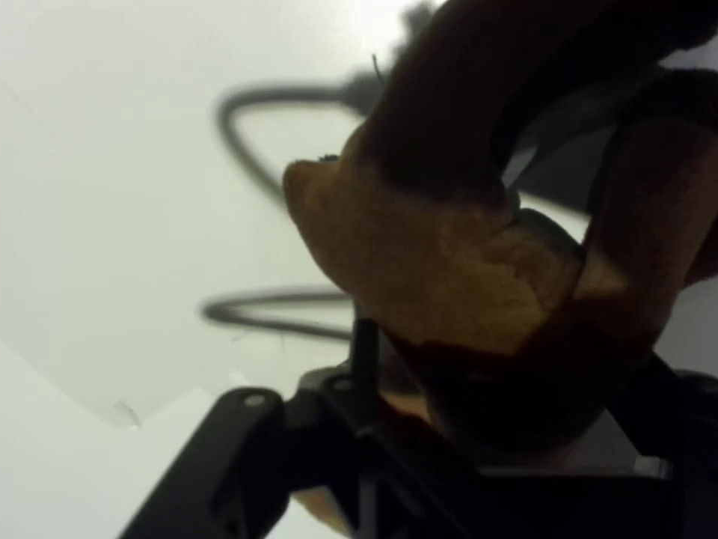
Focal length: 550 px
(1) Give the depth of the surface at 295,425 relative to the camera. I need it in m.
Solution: The depth is 0.115 m.
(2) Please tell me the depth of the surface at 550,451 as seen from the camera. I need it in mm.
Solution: 135 mm, roughly.
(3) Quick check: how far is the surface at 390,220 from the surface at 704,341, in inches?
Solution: It comes to 4.8 in.
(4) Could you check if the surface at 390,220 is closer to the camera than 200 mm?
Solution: Yes.
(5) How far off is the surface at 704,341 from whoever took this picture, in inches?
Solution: I'd estimate 6.9 in.
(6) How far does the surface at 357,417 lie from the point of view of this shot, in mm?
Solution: The camera is 107 mm from the surface at 357,417.
